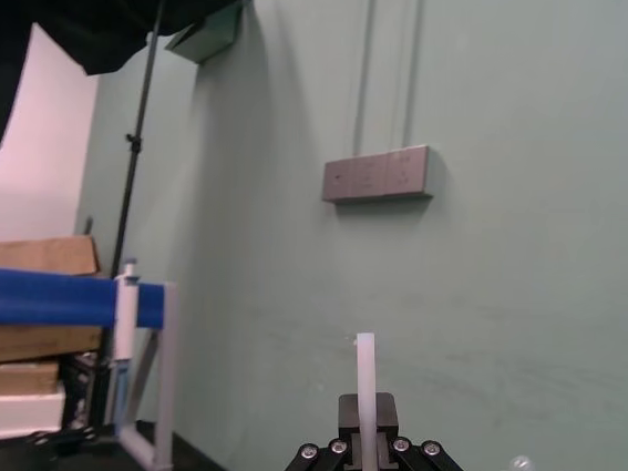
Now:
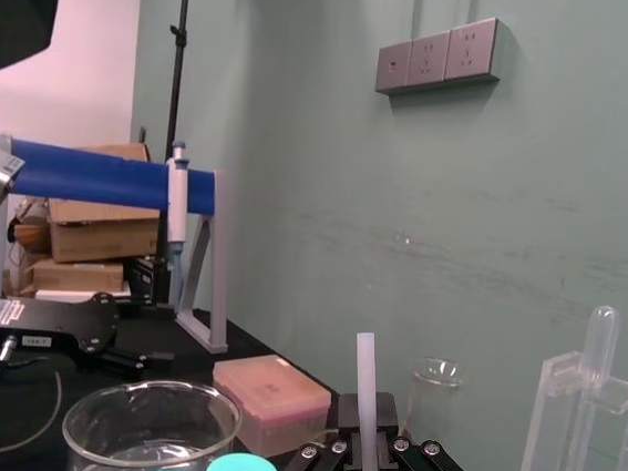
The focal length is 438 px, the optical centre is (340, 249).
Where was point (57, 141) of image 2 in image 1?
out of view
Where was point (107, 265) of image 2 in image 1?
[40, 364]
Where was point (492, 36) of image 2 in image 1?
[424, 160]
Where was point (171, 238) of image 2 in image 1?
[116, 356]
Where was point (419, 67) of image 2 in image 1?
[361, 181]
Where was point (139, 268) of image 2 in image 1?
[75, 366]
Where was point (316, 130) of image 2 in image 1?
[266, 231]
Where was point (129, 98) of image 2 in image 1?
[77, 187]
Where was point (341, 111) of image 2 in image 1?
[290, 215]
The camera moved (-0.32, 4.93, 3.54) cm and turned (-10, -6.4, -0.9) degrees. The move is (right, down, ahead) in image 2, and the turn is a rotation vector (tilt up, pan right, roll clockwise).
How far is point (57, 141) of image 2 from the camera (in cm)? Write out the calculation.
Same point in image 1: out of view, so can't triangulate
Estimated depth ≈ 222.7 cm
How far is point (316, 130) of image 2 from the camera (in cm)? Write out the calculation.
Same point in image 1: (266, 231)
Lens distortion: small
With the camera's turn undone = (266, 231) rotated by (10, 6.4, 0.9) degrees = (316, 153)
Shift in y = 153 - 130 = 23 px
Pixels from centre = 153 - 249 = -96 px
Depth = (focal length × move down - pixels from centre × move ahead) / shift = (438 × 4.93 - (-96) × 3.54) / 23 = (2159.34 - (-339.84)) / 23 = 2499.18 / 23 = 108.7 cm
